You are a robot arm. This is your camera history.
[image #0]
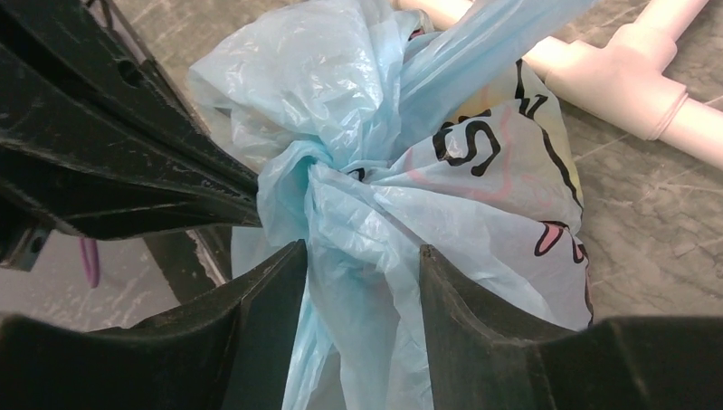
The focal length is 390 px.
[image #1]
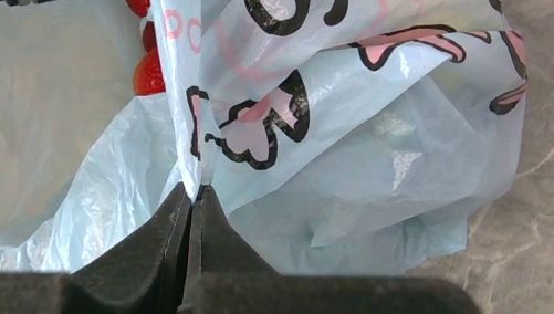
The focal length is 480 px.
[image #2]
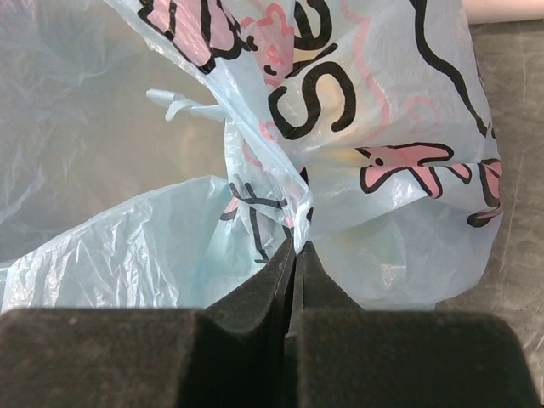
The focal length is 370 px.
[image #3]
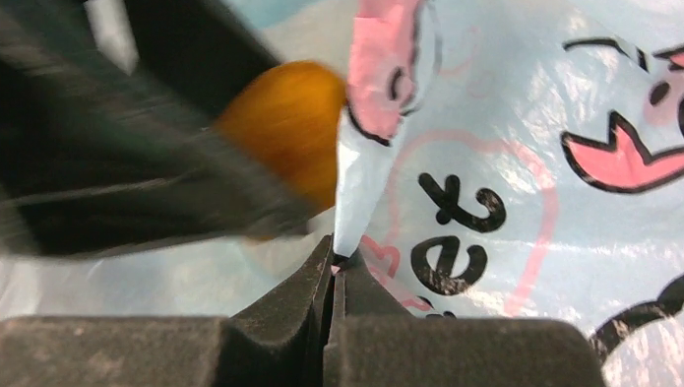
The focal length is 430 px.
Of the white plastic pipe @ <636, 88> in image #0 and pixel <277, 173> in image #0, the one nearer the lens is pixel <277, 173> in image #0.
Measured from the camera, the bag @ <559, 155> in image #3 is 212 millimeters away.
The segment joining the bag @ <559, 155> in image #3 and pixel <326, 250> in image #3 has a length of 149 millimeters.
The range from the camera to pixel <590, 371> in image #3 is 30 millimeters.
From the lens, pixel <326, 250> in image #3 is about 125 millimeters away.
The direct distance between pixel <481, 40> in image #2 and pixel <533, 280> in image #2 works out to 176 millimeters.
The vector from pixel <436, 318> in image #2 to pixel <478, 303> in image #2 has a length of 261 millimeters.
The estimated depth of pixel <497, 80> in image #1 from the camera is 197 millimeters.
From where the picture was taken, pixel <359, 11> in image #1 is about 176 millimeters away.
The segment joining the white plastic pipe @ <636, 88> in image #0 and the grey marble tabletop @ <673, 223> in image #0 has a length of 81 millimeters.
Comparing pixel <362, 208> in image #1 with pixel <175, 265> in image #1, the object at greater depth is pixel <362, 208> in image #1.
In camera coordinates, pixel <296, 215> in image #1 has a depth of 200 millimeters.
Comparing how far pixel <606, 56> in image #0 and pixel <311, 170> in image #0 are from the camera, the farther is pixel <606, 56> in image #0.
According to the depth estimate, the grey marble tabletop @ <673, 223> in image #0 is 219 millimeters from the camera.
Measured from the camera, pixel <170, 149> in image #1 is 152 millimeters away.
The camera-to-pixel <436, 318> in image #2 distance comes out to 31 millimeters.
